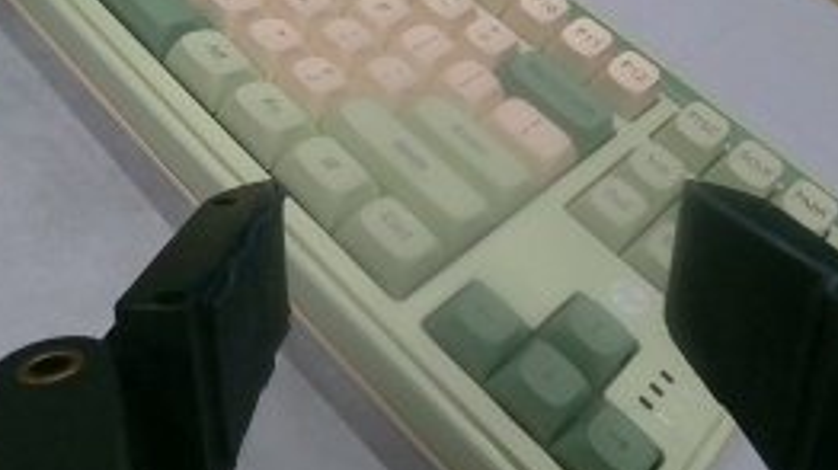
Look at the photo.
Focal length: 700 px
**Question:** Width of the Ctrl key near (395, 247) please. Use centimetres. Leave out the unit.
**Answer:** 2.2

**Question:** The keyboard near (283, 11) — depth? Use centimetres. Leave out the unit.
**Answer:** 20.7

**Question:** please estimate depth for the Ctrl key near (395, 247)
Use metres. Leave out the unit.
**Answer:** 0.161

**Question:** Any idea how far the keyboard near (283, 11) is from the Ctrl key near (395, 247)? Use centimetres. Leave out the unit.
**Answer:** 8.9

